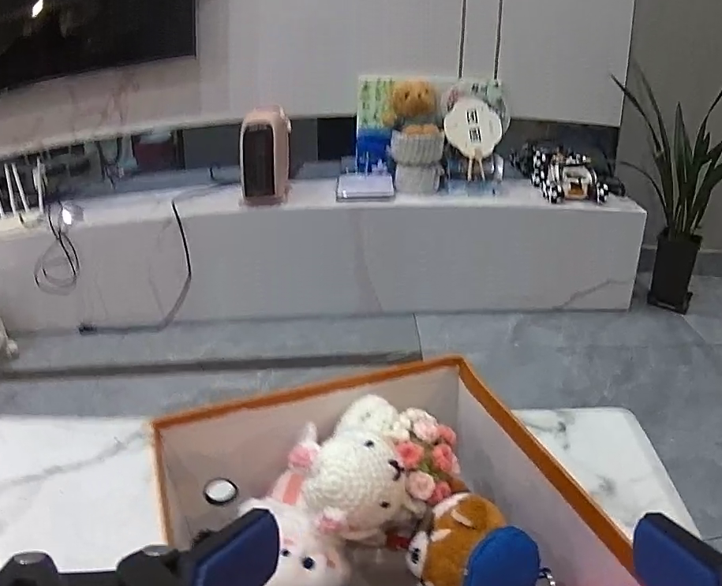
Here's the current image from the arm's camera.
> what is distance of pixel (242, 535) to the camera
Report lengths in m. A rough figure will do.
0.11 m.
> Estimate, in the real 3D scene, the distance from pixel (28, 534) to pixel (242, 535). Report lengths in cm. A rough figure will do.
41 cm.
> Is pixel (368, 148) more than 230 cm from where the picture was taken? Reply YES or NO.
NO.
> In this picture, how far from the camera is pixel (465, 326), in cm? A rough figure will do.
152 cm.
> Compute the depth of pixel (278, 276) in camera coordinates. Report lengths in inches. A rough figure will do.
60 in.
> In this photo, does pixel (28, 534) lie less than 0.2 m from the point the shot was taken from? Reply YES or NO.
NO.
